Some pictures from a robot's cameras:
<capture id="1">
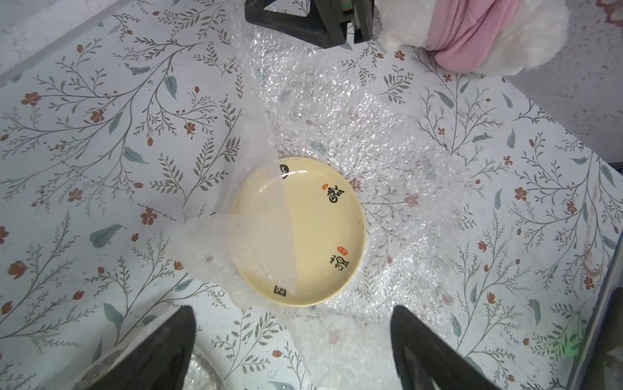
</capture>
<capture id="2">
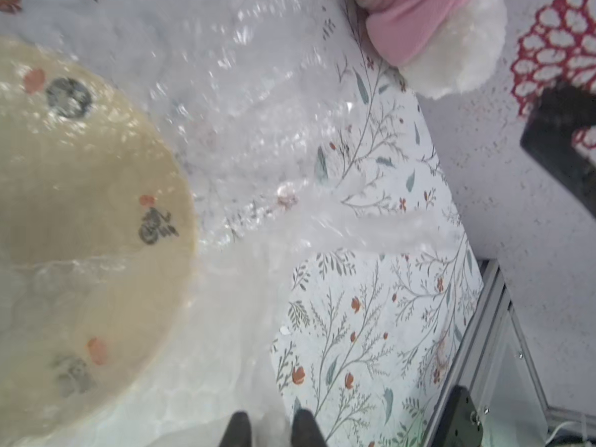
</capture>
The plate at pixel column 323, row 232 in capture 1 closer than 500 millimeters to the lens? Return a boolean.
True
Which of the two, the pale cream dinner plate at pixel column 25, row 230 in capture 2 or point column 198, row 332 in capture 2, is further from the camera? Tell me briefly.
Point column 198, row 332 in capture 2, by depth.
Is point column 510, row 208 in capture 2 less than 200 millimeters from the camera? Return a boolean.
False
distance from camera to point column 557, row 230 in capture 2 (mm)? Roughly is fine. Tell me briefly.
Depth: 469 millimeters.
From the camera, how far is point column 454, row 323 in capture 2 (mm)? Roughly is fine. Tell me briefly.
Looks like 406 millimeters.
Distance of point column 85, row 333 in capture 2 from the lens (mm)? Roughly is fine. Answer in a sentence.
I'd say 143 millimeters.
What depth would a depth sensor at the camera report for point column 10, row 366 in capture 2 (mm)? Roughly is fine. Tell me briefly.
124 millimeters, roughly.
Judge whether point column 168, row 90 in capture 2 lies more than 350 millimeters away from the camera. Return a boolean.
False
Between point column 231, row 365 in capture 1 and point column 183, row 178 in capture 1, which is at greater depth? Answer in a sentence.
Point column 183, row 178 in capture 1 is the farther one.
